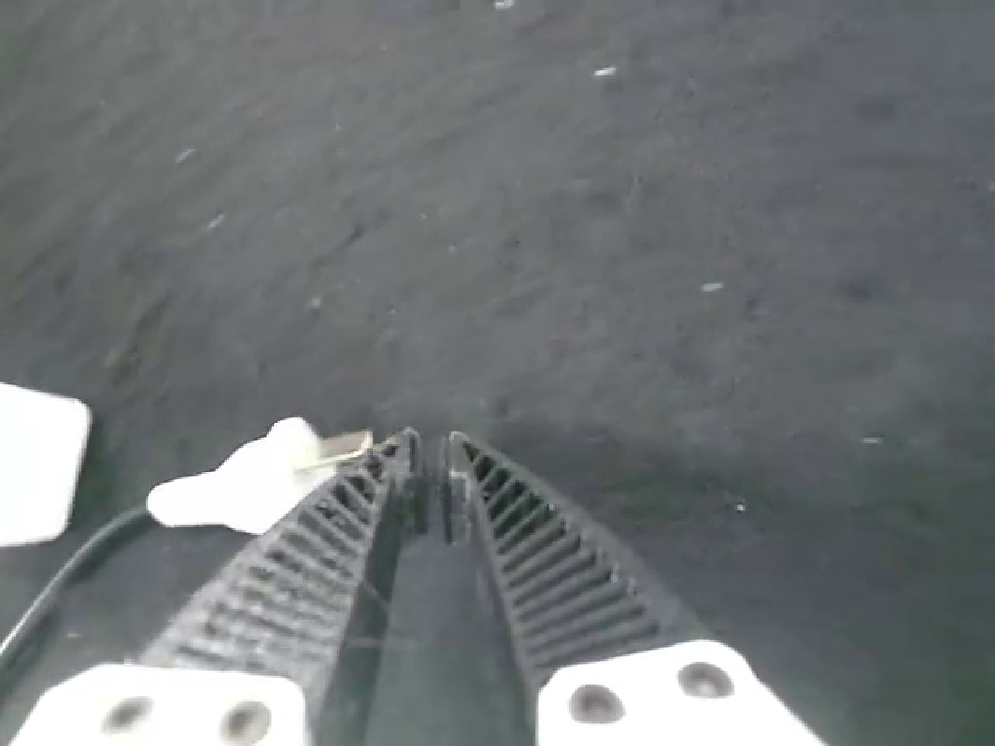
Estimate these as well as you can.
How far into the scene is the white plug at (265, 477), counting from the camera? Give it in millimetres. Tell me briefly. 134 millimeters or so.
